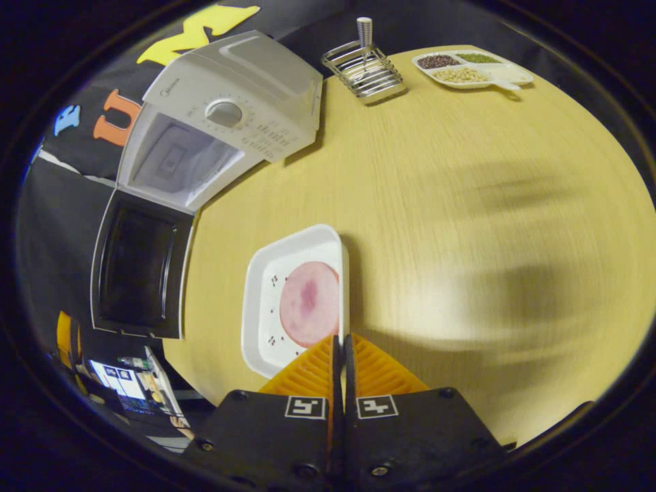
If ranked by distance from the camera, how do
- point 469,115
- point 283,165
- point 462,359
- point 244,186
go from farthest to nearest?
point 244,186 > point 283,165 > point 469,115 > point 462,359

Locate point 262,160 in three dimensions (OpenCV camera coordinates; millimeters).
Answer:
(-122, -178, 361)

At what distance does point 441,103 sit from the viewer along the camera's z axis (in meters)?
0.187

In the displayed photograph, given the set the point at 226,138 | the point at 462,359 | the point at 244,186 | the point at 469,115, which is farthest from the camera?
the point at 244,186

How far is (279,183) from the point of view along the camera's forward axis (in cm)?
30.6

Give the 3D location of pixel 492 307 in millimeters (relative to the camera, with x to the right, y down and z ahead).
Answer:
(113, 47, 113)

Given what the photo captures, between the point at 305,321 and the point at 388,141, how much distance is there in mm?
227

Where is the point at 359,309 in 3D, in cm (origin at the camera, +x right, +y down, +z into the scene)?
(2.6, 6.0, 17.3)

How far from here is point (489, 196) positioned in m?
0.138

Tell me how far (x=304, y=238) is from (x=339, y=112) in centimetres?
24.8

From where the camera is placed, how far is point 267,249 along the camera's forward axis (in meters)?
0.230

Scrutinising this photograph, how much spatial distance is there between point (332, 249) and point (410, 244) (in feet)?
0.219

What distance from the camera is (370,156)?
0.732 ft

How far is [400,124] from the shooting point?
21.2cm

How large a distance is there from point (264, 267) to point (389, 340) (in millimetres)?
163

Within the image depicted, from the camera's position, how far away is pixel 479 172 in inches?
5.84

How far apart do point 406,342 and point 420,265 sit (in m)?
0.068

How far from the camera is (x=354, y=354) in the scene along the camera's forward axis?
11.2cm

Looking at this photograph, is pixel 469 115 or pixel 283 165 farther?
pixel 283 165

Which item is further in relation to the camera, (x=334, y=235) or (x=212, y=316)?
(x=212, y=316)

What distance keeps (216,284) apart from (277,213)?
17.7cm

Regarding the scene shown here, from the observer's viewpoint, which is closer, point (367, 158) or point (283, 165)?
point (367, 158)

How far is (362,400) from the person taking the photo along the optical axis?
0.215 feet
